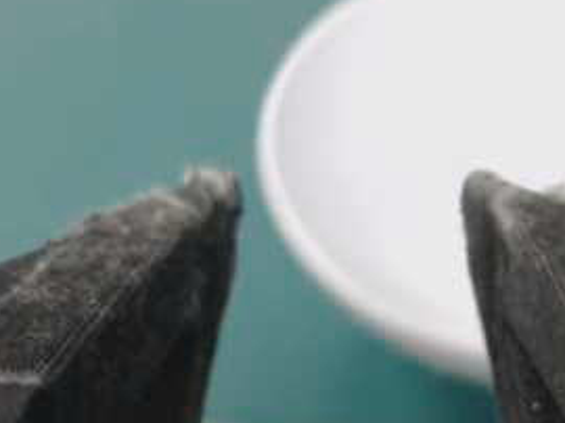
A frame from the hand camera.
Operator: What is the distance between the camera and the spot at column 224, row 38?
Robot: 49.4 centimetres
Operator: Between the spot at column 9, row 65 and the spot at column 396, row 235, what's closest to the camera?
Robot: the spot at column 396, row 235
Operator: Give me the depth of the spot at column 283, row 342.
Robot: 39.7 centimetres
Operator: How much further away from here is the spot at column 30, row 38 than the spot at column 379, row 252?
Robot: 13.1 centimetres
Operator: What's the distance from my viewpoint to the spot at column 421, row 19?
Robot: 40.4 centimetres
